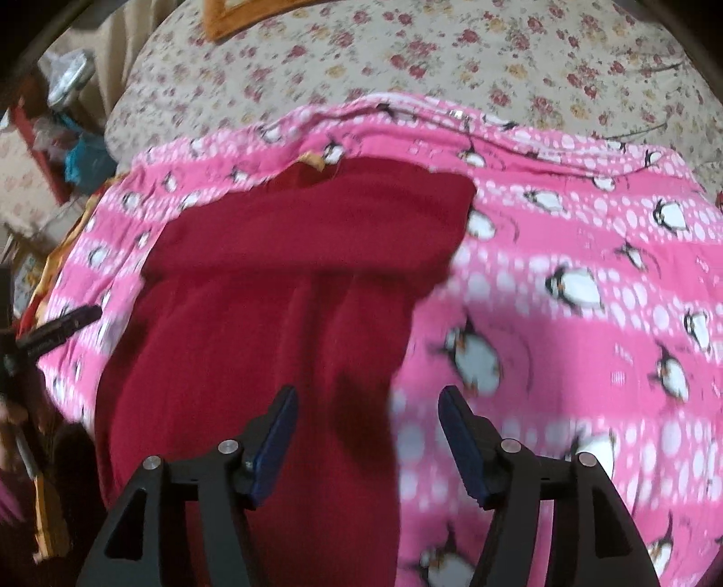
Query: Quick one: depth of point (414, 440)? Give it in mm. Reply in plain English.
Result: It's about 150 millimeters away.
Query: how far is point (471, 434) from point (497, 357) in real life
Give it in mm. Reply in plain English.
Result: The distance is about 100 millimeters.
Query: Could you estimate how far point (471, 295) is from the camera? Give it in mm. Reply in plain English.
Result: Roughly 194 millimeters from the viewpoint.
Query: From the camera's point of view, which is nearer: point (471, 434) or point (548, 418)? Reply in plain English.
Result: point (471, 434)
Query: Ranking point (497, 357) and point (136, 280) by distance from the camera, which comes out farther? Reply in plain English.
Result: Point (136, 280) is more distant.
Query: Estimate the distance from the camera to point (340, 146). Give it in mm. Reply in plain English.
Result: Around 333 millimeters.
